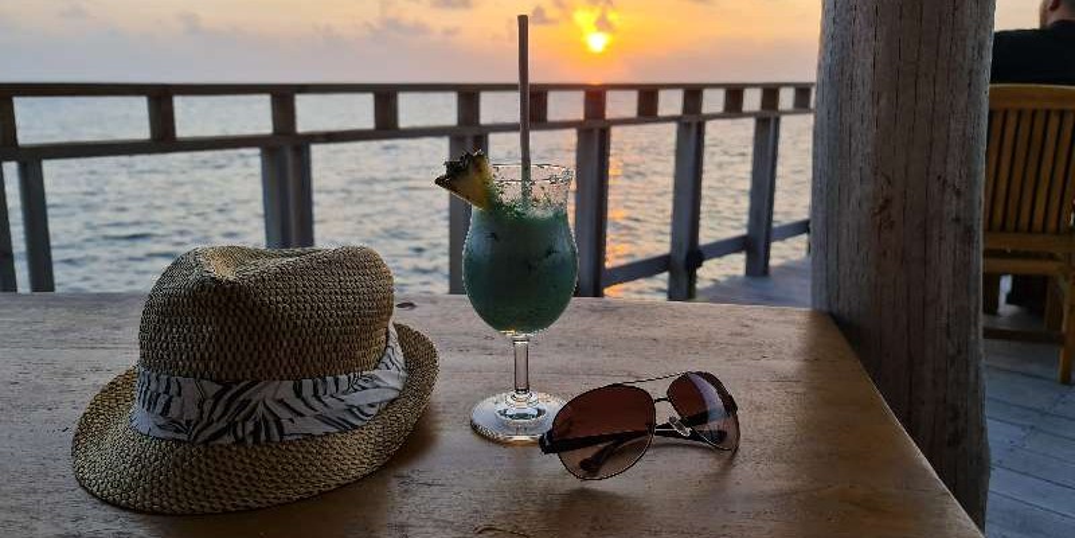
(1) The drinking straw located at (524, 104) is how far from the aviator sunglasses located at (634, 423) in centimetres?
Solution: About 23.9 cm.
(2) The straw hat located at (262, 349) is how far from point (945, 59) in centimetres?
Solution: About 68.2 cm.
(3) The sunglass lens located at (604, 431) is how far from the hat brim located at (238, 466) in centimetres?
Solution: About 23.1 cm.
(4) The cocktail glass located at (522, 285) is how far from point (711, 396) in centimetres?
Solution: About 15.3 cm.
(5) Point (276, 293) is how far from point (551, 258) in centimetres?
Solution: About 19.6 cm.
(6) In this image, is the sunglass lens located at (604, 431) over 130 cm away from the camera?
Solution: No.
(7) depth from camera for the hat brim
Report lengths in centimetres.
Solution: About 64.9 cm.
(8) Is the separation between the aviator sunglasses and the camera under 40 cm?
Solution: No.
